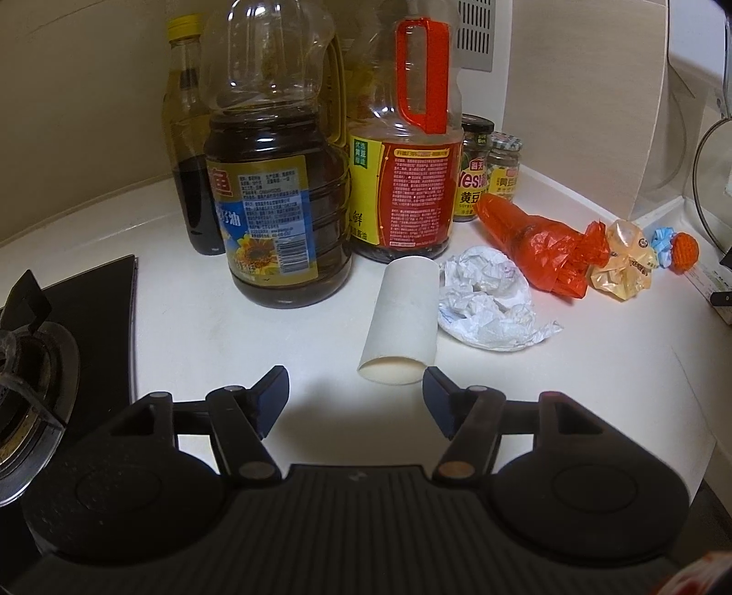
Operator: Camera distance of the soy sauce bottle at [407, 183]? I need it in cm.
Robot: 27.0 centimeters
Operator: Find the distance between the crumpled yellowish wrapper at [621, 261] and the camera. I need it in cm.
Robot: 27.2 centimeters
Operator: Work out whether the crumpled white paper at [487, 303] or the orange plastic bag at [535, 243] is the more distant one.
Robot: The orange plastic bag
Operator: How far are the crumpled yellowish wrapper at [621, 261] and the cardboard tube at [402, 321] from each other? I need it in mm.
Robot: 250 millimeters
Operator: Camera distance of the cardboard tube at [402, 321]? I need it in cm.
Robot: 22.9 centimeters
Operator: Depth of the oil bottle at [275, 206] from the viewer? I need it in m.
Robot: 0.219 meters
